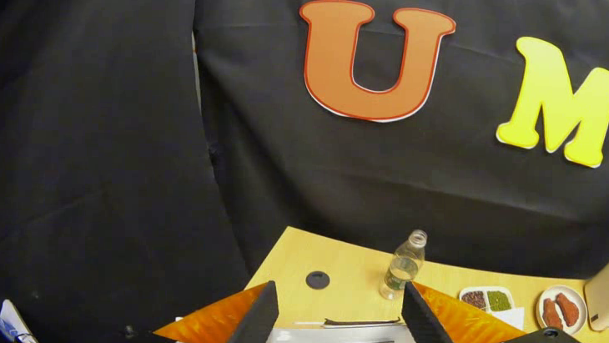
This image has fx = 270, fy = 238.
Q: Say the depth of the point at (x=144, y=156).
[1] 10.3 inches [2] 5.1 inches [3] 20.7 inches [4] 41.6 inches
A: 3
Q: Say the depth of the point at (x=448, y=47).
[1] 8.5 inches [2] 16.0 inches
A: 2
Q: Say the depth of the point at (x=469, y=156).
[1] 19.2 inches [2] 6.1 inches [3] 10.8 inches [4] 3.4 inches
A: 1
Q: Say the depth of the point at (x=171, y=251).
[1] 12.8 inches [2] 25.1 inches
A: 2
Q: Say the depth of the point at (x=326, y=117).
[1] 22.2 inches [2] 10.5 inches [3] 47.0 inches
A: 1
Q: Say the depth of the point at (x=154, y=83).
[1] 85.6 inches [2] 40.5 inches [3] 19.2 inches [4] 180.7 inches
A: 3
